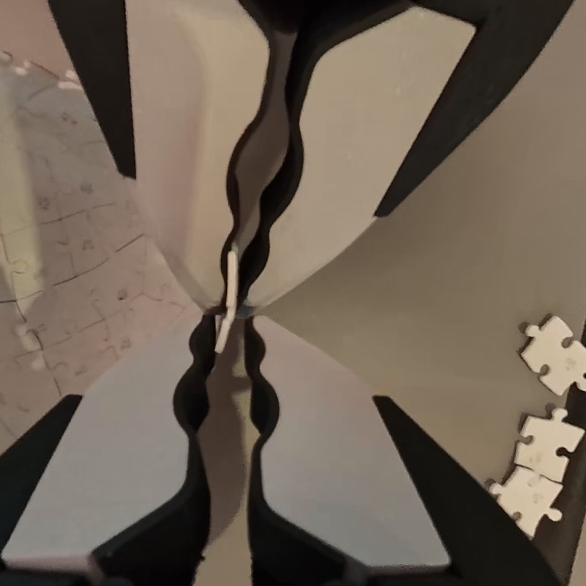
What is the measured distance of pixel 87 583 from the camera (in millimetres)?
52

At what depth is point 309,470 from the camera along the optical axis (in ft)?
0.244

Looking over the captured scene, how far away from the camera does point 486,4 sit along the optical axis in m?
0.089

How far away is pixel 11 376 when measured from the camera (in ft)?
0.357

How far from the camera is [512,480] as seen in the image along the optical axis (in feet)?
0.730

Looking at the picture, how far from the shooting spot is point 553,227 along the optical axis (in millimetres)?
230

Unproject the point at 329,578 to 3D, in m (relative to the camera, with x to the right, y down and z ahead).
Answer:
(0.006, 0.043, 0.061)

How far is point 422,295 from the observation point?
0.722 ft

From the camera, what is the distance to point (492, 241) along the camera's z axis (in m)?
0.225

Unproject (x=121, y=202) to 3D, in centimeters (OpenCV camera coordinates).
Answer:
(-6.4, -3.3, 16.2)

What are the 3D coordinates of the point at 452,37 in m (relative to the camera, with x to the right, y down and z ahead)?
(0.027, -0.044, 0.091)

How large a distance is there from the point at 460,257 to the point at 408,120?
13.6 cm

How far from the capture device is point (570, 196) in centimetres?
23.1
